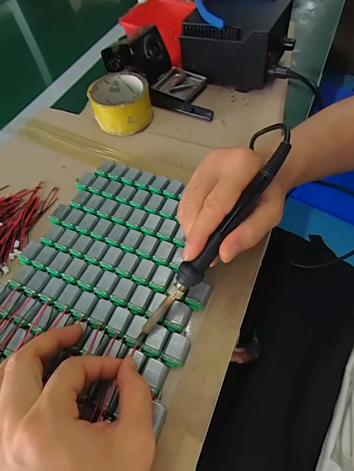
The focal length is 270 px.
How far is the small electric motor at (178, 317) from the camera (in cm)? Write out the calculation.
Endpoints: (185, 304), (169, 330)
Actual span ≈ 2.9 cm
Apparent span = √((185 - 169)² + (330 - 304)²) = 31 px
Depth = focal length · actual span / apparent span = 270 · 2.9 / 31 = 25.3 cm
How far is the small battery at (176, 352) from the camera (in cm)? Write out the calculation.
Endpoints: (184, 336), (168, 366)
Actual span ≈ 3.1 cm
Apparent span = √((184 - 168)² + (366 - 336)²) = 34 px
Depth = focal length · actual span / apparent span = 270 · 3.1 / 34 = 24.6 cm
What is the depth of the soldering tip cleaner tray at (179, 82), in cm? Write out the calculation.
Endpoints: (149, 87), (207, 79)
Actual span ≈ 9.4 cm
Apparent span = √((207 - 149)² + (87 - 79)²) = 59 px
Depth = focal length · actual span / apparent span = 270 · 9.4 / 59 = 43.0 cm
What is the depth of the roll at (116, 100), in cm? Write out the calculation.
Endpoints: (90, 104), (151, 104)
Actual span ≈ 9.1 cm
Apparent span = 151 - 90 = 61 px
Depth = focal length · actual span / apparent span = 270 · 9.1 / 61 = 40.3 cm
